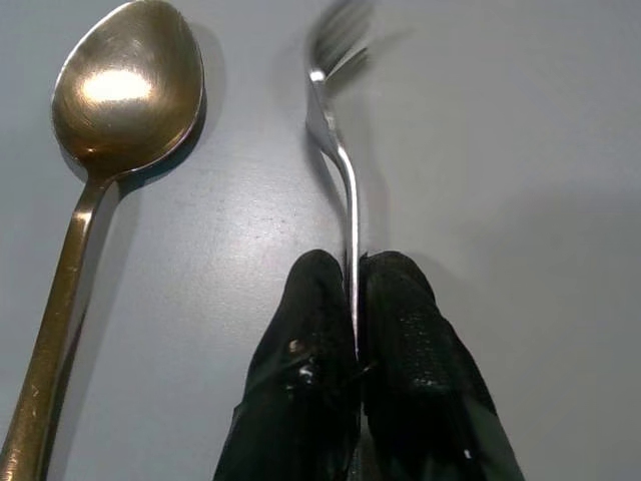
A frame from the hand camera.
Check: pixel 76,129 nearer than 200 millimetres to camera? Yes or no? yes
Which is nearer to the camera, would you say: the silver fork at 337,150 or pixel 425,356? pixel 425,356
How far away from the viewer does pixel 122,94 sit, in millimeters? 118 millimetres
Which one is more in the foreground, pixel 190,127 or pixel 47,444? pixel 47,444
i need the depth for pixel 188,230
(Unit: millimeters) 117 millimetres
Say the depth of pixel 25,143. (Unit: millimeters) 127 millimetres
